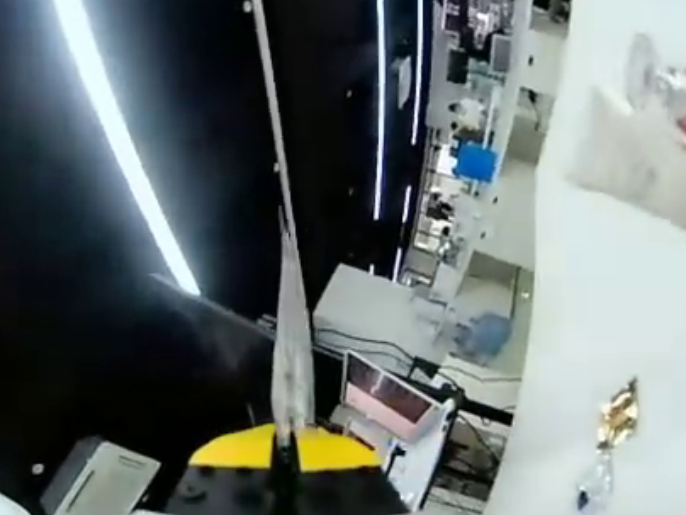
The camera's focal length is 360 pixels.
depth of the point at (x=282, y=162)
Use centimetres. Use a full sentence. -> The point at (x=282, y=162) is at a depth of 304.3cm.
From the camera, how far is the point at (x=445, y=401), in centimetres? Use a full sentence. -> From where the picture was taken, the point at (x=445, y=401) is about 66.6cm away.
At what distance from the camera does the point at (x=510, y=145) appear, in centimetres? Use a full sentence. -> The point at (x=510, y=145) has a depth from the camera of 278.4cm.
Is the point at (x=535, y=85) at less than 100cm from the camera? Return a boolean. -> false
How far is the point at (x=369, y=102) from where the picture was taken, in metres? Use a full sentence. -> The distance from the camera to the point at (x=369, y=102) is 4.436m.
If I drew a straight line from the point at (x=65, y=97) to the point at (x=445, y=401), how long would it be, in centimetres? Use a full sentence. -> Between the point at (x=65, y=97) and the point at (x=445, y=401), the distance is 206.7cm.
